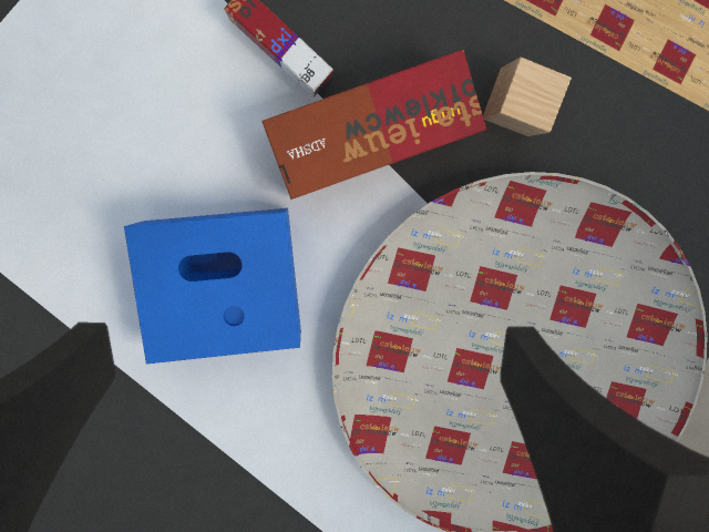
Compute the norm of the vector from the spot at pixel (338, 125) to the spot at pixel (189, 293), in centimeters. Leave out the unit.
11.8
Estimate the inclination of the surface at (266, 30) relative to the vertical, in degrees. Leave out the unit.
90
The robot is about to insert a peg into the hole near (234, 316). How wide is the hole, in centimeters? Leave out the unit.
1.1
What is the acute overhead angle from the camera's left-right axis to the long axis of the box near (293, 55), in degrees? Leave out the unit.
42
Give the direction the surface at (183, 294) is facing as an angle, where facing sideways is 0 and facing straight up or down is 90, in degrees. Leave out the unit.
90
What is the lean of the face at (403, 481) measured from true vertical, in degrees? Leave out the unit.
67
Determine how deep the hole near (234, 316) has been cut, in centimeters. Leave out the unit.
0.4
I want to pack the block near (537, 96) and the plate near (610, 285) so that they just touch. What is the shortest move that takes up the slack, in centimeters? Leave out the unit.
2.1
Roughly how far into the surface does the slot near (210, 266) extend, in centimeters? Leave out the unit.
2.7
